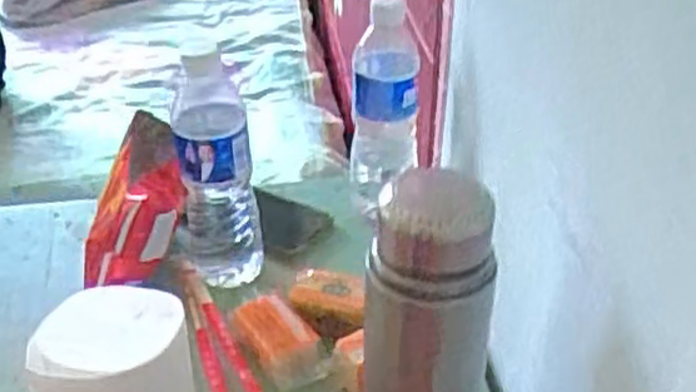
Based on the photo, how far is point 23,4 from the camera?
5.721 ft

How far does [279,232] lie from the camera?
0.943m

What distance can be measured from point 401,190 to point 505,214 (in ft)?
0.522

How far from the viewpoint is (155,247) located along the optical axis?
72.7 cm

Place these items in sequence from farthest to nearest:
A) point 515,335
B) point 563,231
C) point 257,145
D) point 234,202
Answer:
point 257,145, point 234,202, point 515,335, point 563,231

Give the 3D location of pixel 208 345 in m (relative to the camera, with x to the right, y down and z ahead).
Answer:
(-0.116, 0.124, 0.719)

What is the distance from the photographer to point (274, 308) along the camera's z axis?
2.315 ft

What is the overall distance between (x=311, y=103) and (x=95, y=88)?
37.9 cm

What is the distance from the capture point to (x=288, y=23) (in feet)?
5.604

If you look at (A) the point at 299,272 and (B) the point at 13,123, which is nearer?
(A) the point at 299,272

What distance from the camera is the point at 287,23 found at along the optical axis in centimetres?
171.3

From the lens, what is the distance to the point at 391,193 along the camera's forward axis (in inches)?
20.02

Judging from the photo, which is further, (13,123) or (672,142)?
(13,123)

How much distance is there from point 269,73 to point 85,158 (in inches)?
14.58

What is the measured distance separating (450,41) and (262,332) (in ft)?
1.037

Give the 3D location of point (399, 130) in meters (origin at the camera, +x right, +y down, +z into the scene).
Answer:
(0.049, -0.061, 0.809)

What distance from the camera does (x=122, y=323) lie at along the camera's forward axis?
565 millimetres

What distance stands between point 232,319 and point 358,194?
0.653 ft

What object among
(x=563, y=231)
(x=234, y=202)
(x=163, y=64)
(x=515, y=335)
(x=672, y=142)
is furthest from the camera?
(x=163, y=64)

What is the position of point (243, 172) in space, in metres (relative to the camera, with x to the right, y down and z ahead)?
(-0.088, -0.020, 0.734)

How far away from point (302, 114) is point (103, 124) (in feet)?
1.059

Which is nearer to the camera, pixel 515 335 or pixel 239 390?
pixel 515 335

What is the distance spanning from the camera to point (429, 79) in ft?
2.704
